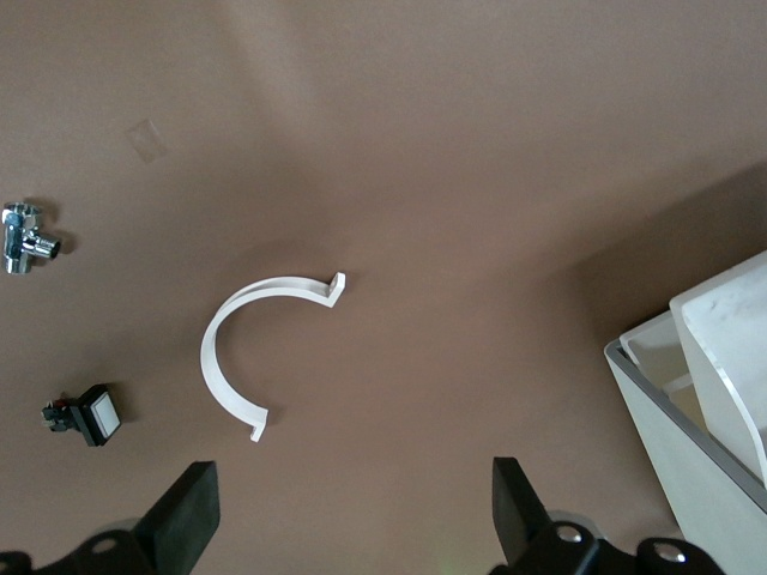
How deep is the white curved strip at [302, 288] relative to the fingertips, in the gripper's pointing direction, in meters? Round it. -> 0.26 meters
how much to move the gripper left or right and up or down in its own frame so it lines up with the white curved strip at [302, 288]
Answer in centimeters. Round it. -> left: 7 centimeters; up: 4 centimeters
